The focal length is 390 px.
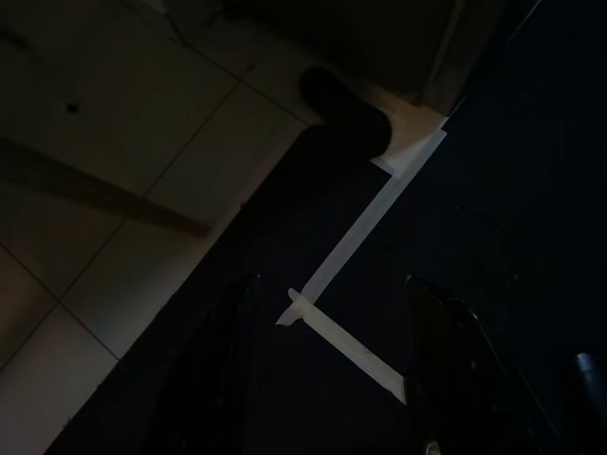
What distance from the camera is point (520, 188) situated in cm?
58.2

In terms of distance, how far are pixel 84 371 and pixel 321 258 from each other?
0.414 metres

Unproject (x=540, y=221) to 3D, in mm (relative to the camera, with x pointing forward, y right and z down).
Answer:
(567, 343, -4)

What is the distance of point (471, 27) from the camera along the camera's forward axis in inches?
16.23

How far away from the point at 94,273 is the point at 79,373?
6.19 inches

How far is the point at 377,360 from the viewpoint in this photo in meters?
0.551

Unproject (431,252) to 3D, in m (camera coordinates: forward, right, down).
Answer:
(0.577, 0.185, 0.042)

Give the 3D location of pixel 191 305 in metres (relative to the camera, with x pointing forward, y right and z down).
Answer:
(0.602, -0.180, 0.127)

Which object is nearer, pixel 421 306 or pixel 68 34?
pixel 421 306

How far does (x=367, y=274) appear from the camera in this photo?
0.580 metres

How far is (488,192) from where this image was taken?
0.586 metres

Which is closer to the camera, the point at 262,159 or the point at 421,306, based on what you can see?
the point at 421,306

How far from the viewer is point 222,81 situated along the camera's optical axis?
2.271ft

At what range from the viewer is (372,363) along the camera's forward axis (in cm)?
55.0

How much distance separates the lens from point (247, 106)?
0.672 metres

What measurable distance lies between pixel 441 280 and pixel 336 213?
185 mm

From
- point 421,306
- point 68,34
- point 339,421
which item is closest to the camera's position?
point 421,306

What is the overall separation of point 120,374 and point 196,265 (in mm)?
203

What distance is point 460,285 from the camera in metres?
0.561

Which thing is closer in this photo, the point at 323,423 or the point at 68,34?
the point at 323,423

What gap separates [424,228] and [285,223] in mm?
212

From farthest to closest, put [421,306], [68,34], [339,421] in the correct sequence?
1. [68,34]
2. [339,421]
3. [421,306]

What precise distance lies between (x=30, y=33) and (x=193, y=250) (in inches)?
25.81
